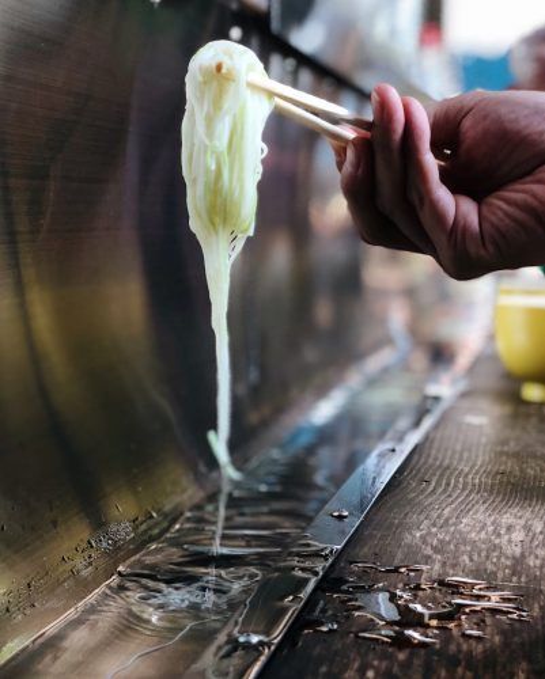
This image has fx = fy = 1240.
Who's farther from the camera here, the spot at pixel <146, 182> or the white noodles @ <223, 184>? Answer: spot at pixel <146, 182>
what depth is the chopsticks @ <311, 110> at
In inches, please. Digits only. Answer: 18.0
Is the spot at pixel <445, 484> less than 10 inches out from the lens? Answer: No
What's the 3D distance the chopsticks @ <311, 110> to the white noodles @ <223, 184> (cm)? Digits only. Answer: 4.3
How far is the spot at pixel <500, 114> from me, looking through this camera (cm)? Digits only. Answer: 43.7
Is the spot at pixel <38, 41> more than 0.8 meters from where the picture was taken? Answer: No
